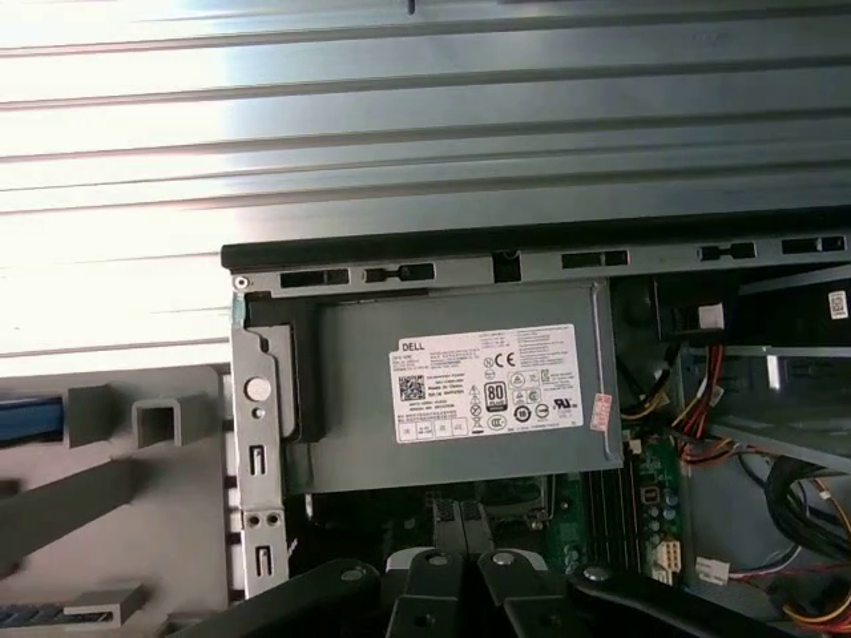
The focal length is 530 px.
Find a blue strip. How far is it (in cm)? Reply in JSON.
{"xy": [24, 420], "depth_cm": 29.5}
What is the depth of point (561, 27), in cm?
38.6
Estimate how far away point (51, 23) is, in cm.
37.7
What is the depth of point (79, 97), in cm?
37.6
